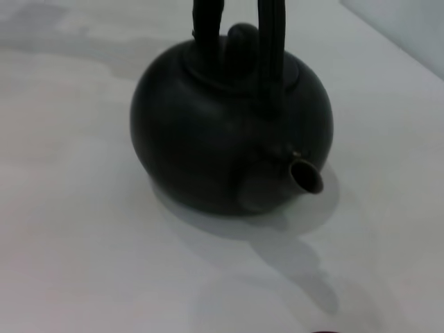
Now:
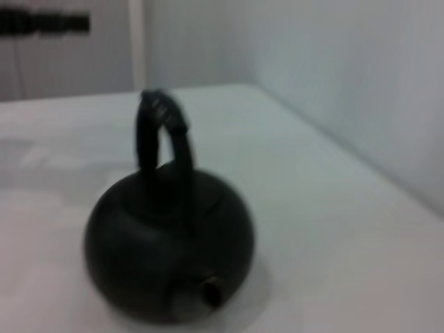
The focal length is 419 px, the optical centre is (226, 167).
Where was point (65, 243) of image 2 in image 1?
[105, 119]
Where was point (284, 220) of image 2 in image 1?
[352, 123]
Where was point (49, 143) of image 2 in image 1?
[86, 12]
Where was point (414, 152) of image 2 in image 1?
out of view
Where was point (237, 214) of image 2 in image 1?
[318, 97]
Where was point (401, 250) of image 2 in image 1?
out of view
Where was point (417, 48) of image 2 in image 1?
out of view
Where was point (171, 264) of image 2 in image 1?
[238, 145]
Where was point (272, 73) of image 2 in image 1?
out of view
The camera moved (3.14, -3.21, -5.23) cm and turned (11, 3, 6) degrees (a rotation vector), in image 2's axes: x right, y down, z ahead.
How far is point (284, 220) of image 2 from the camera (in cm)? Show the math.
Match in image 1: (352, 123)
Lens distortion: small
Without the rotation = (352, 123) rotated by (-11, -3, -6) degrees = (327, 192)
Parallax in x = 327 − 284 = 43 px
Pixels from centre = 327 − 226 = 101 px
Depth = (focal length × move right − pixels from centre × move ahead) / parallax = (419 × 3.14 − 101 × (-5.23)) / 43 = (1315.66 − (-528.23)) / 43 = 1843.89 / 43 = 42.9 cm
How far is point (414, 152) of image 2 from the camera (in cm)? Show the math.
Match in image 1: out of view, so can't triangulate
Depth by eye ≈ 47.8 cm
